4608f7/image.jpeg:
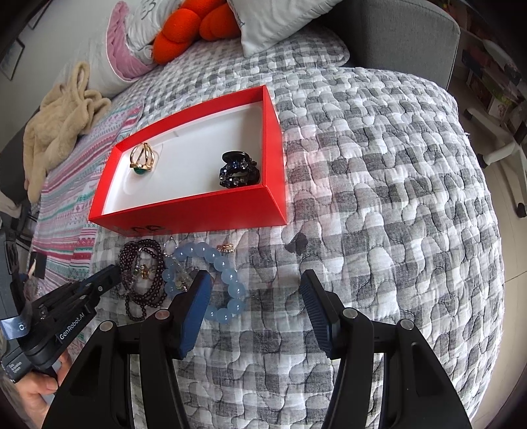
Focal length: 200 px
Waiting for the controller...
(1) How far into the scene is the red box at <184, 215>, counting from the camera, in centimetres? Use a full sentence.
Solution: The red box at <184, 215> lies at roughly 13.1cm from the camera.
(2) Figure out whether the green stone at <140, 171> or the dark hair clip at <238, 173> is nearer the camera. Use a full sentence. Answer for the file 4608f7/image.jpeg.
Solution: Between the green stone at <140, 171> and the dark hair clip at <238, 173>, the nearer to the camera turns out to be the dark hair clip.
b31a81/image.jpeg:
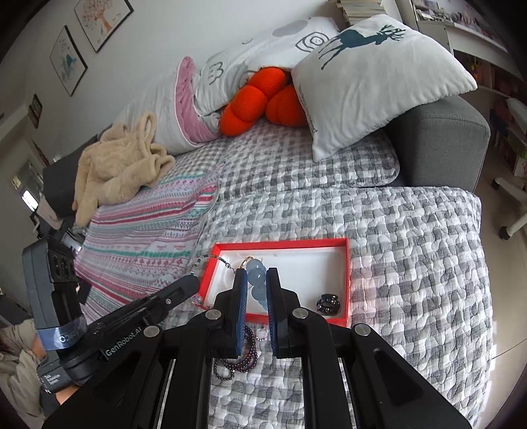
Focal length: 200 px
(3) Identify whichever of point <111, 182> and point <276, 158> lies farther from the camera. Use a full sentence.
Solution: Out of point <111, 182> and point <276, 158>, the one further from the camera is point <111, 182>.
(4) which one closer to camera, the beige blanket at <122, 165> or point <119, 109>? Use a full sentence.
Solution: Comparing the beige blanket at <122, 165> and point <119, 109>, the smaller distance from the camera belongs to the beige blanket at <122, 165>.
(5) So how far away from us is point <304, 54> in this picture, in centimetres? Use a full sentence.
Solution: The distance between the lens and point <304, 54> is 50.3cm.
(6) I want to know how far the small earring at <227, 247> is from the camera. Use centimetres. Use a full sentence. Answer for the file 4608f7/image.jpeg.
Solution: The camera sees the small earring at <227, 247> at a depth of 15.3cm.
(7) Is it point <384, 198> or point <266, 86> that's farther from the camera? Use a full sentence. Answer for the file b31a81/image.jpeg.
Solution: Measured from the camera, the farther of point <384, 198> and point <266, 86> is point <266, 86>.
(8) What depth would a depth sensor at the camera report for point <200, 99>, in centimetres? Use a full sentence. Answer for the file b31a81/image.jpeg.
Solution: The z-distance from the camera to point <200, 99> is 75.2cm.
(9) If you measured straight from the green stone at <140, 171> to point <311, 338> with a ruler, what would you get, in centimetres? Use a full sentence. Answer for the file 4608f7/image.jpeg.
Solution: The distance separating the green stone at <140, 171> and point <311, 338> is roughly 19.7cm.
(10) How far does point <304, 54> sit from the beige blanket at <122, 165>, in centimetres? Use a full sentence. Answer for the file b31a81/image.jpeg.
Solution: From the beige blanket at <122, 165> to point <304, 54> it is 94.7cm.
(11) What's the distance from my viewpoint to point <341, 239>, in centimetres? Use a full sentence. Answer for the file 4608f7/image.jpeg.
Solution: From the lens, point <341, 239> is about 13.0cm away.
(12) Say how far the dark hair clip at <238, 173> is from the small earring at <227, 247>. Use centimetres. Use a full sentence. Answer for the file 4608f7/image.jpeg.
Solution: The Euclidean distance from the dark hair clip at <238, 173> to the small earring at <227, 247> measures 6.3cm.
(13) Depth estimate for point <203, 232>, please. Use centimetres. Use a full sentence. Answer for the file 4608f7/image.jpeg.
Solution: The scene depth at point <203, 232> is 16.7cm.
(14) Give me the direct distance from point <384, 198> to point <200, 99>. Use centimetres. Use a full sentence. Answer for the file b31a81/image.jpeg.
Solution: The real-world distance between point <384, 198> and point <200, 99> is approximately 83.0cm.
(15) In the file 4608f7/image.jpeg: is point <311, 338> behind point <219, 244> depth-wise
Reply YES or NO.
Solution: NO
